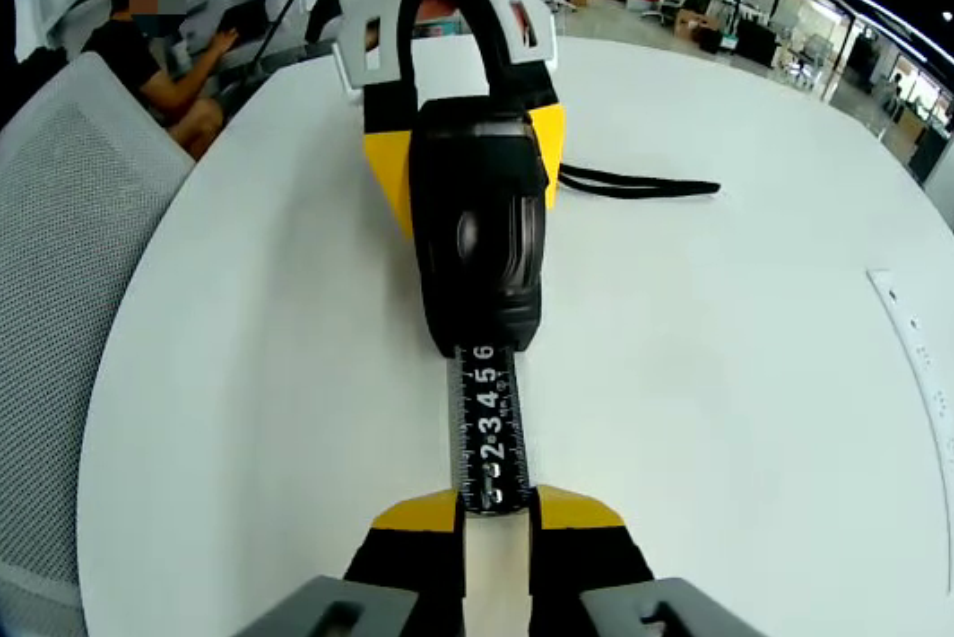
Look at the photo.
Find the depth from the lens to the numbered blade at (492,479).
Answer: 0.116 metres
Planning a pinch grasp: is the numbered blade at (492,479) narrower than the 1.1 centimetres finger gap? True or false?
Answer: false
